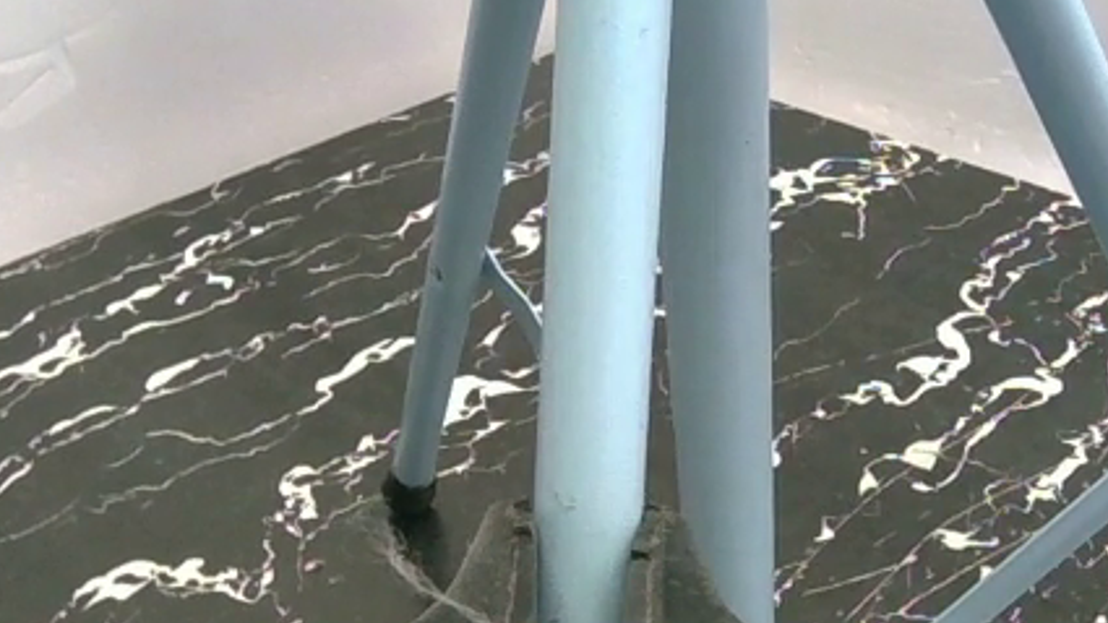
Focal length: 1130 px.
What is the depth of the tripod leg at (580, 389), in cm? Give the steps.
True span ≈ 1.2 cm
Edge pixels: (541, 388), (648, 393)
Span in the image = √((648 − 541)² + (393 − 388)²) = 107 px
Distance from the camera = focal length × true span / span in the image = 1130 × 1.2 / 107 = 12.7 cm
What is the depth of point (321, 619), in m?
0.38
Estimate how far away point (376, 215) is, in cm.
60.2
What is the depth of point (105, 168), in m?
0.61
